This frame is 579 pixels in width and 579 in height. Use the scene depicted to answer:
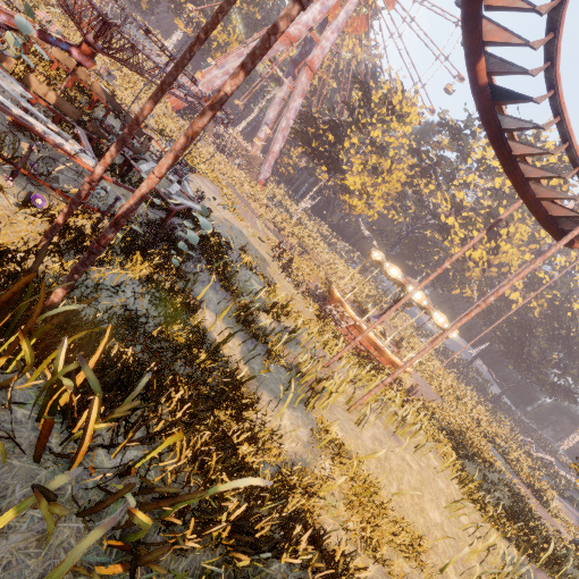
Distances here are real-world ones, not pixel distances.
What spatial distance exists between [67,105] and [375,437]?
13740mm

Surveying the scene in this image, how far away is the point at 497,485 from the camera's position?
19.0 m

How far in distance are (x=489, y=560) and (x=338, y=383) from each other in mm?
7339

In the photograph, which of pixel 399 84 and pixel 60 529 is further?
pixel 399 84

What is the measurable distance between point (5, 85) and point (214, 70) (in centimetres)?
4615

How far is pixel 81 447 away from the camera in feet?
8.60

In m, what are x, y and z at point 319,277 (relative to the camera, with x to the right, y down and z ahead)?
(2.37, -0.94, 30.14)

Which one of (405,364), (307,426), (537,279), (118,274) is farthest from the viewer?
(537,279)

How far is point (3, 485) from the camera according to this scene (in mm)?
2657

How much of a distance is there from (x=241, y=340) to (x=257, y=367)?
99 centimetres

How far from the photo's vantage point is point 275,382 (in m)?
10.6

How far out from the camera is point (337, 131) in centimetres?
3713

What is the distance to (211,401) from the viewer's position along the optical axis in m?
7.37

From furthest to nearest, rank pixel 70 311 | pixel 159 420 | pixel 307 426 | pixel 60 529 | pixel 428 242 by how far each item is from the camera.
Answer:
pixel 428 242, pixel 307 426, pixel 159 420, pixel 70 311, pixel 60 529

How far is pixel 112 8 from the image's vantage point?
2261 inches

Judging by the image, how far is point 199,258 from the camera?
12.9 m

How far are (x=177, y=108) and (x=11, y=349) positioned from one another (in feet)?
151

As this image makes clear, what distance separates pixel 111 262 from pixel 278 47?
44289 mm

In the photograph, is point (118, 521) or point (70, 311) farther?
point (70, 311)

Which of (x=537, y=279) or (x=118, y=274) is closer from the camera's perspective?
(x=118, y=274)

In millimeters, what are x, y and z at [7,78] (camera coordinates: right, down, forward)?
(-7167, -5327, 8879)

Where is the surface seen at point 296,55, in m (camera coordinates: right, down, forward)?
(0.80, -31.37, 49.50)

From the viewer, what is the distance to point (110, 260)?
779 cm
